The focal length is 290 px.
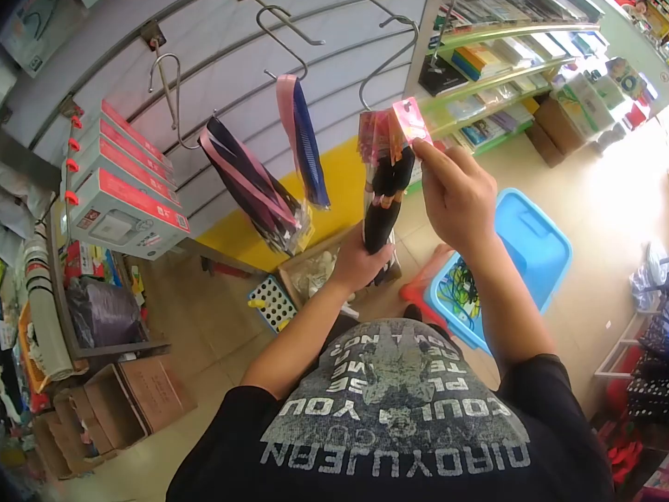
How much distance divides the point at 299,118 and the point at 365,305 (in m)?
1.24

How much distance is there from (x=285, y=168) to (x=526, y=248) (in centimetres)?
87.9

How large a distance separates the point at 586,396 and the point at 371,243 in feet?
6.91

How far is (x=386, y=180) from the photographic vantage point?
337 millimetres

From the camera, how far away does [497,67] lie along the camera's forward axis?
74.8 centimetres

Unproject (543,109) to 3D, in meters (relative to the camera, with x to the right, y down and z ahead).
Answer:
(1.299, -0.930, 1.291)

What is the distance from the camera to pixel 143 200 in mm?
271

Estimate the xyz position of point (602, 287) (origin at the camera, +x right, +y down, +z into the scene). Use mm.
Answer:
(2011, 287, 1422)

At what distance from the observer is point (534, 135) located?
152.9 centimetres

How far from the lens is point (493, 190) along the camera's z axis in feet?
0.82

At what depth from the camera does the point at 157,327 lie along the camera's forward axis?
1439 millimetres

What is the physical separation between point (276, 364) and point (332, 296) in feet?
0.46

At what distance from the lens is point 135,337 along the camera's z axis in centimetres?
137.1

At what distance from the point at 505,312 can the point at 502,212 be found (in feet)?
2.31

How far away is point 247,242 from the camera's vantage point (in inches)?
39.15

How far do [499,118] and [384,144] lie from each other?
63.21 inches

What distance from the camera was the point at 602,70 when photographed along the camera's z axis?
75.4cm

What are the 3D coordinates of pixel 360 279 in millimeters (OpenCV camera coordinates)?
(40, 43, 435)
